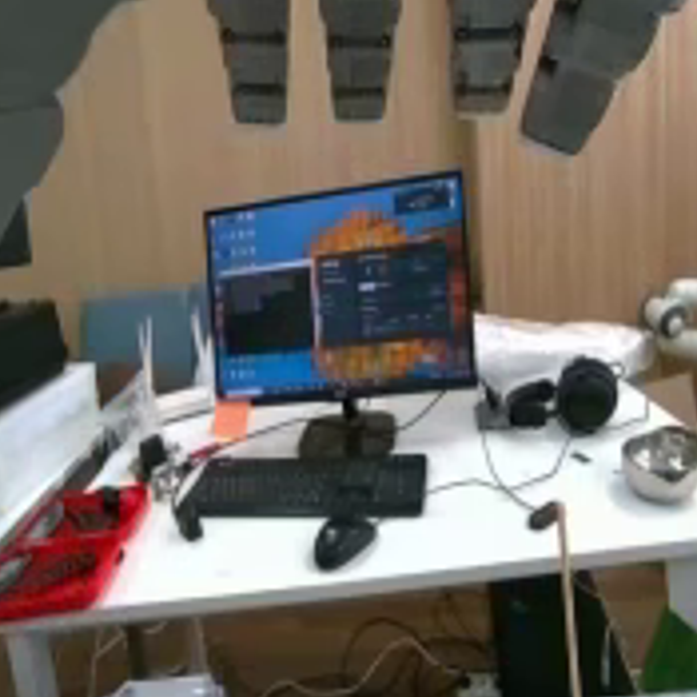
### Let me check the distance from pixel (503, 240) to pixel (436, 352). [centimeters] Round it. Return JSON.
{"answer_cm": 165}

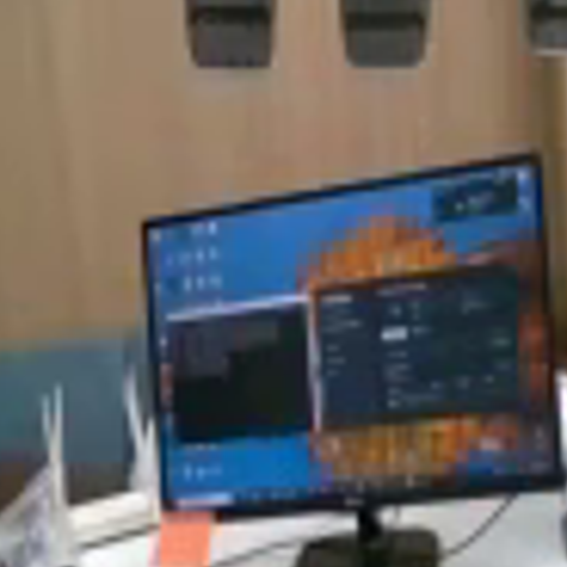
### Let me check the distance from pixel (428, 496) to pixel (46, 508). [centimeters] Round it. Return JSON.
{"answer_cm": 59}

